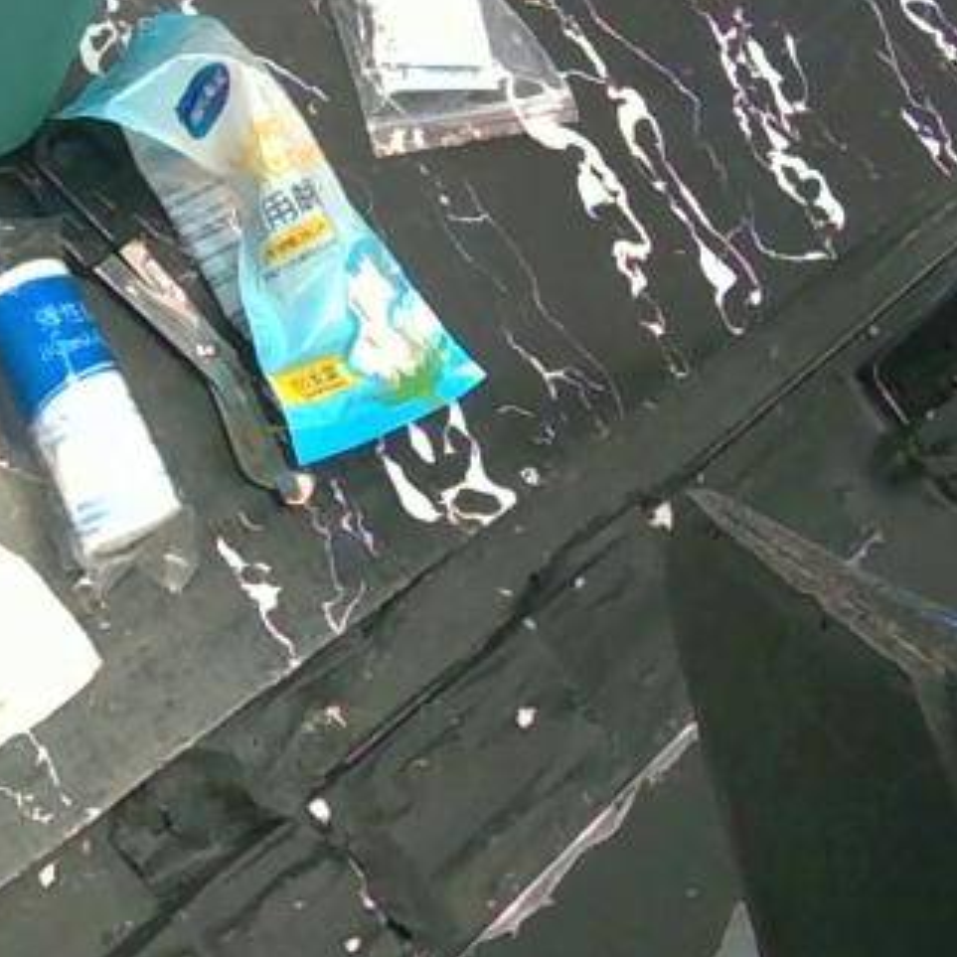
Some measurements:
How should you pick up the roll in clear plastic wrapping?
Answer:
Close your gripper gently around the middle of the roll, keeping the loose ends of the wrapping from snagging.
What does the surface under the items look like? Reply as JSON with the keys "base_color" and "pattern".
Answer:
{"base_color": "black", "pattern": "white marble-like veins"}
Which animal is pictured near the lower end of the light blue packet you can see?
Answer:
No animal; it shows white cotton.
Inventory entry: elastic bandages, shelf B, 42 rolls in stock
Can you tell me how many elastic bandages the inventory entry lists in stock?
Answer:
42 rolls
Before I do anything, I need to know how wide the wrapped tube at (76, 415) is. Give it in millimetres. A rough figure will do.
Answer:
33 mm.
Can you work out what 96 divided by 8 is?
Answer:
12
